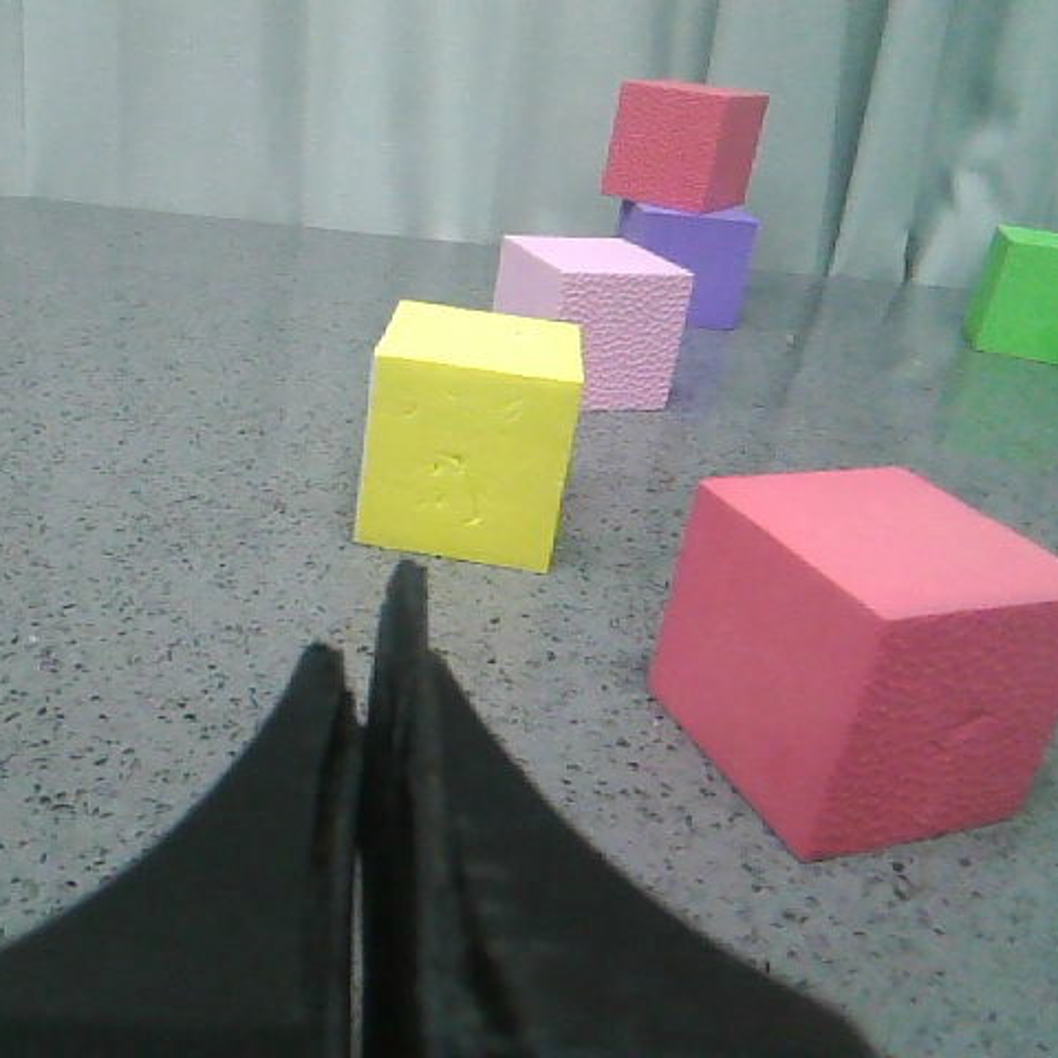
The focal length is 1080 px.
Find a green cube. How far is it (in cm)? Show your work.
Position in the image: (1032, 292)
Opposite edges: (1023, 359), (1042, 230)
Apparent span = √((1042 − 1023)² + (359 − 230)²) = 130 px
True span ≈ 7.0 cm
Depth = focal length × true span ÷ apparent span = 1080 × 7.0 ÷ 130 = 58.2 cm
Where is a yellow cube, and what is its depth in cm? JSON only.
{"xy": [470, 433], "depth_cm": 30.9}
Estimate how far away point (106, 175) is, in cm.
71.8
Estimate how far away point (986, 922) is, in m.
0.213
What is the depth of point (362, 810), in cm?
11.2
